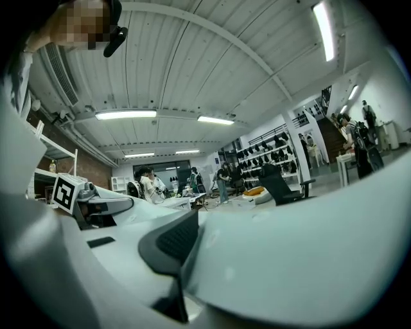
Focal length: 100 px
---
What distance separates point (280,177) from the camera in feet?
Approximately 4.3 ft.

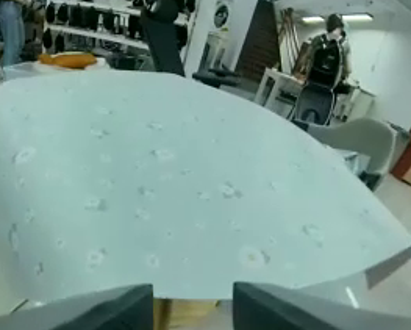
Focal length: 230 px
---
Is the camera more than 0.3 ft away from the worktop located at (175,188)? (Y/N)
Y

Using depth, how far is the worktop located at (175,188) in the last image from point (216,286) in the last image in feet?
About 0.3 ft.

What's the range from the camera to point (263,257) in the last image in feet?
0.6 ft, roughly.

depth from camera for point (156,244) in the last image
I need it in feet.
Point (156,244) in the last image sits about 0.5 ft away.

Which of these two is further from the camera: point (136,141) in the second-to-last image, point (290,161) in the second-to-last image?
Point (136,141) in the second-to-last image is the more distant one.

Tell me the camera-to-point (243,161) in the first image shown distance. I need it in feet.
Estimated at 11.8 ft.

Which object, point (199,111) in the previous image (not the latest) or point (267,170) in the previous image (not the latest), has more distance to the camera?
It's point (199,111) in the previous image (not the latest).

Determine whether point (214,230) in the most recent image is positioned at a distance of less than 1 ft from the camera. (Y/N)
Y

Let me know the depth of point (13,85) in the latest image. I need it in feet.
Estimated at 1.0 ft.

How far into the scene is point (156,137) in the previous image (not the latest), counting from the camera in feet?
It's 10.9 ft away.

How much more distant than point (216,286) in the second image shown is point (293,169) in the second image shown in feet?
The gap is 0.6 ft.

